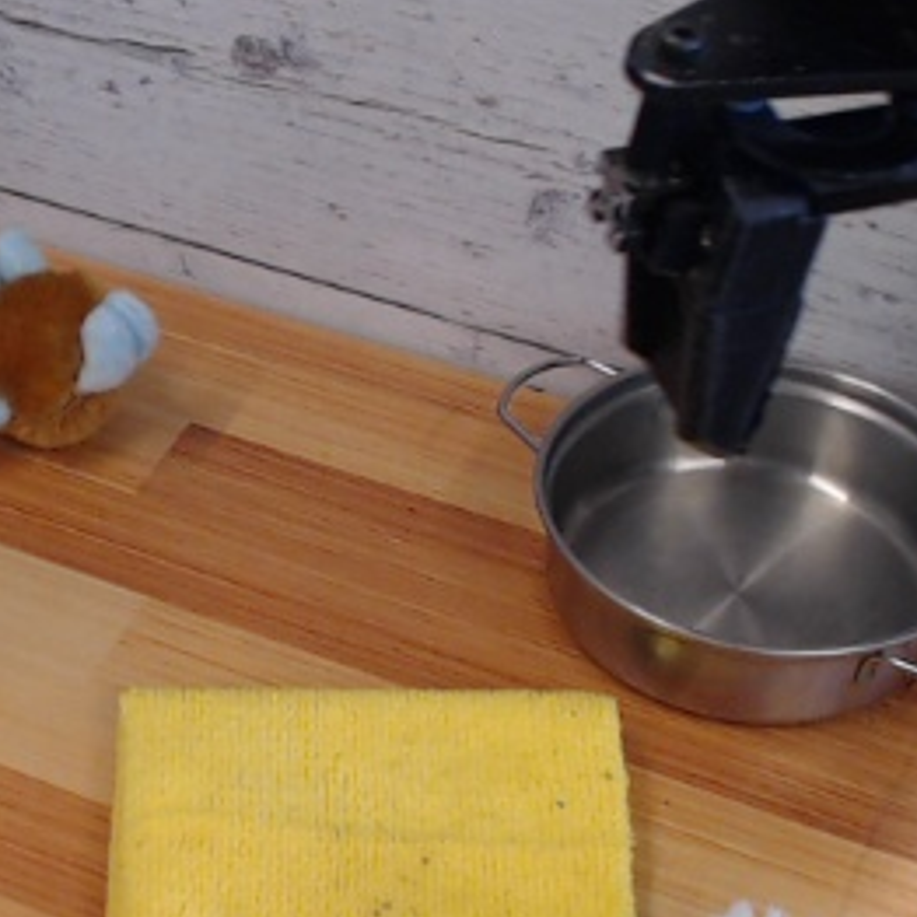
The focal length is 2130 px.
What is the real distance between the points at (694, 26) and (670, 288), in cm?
5.1
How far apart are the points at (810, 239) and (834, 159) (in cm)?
1.4
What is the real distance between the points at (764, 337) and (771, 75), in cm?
4.0
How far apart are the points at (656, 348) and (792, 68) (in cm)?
6.3
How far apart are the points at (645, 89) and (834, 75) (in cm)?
2.4
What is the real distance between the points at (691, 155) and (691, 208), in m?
0.007
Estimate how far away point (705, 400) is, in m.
0.302
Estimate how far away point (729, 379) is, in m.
0.298
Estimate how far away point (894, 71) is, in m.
0.266
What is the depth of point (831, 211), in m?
0.290
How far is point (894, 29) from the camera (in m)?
0.272
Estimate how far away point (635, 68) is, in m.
0.265
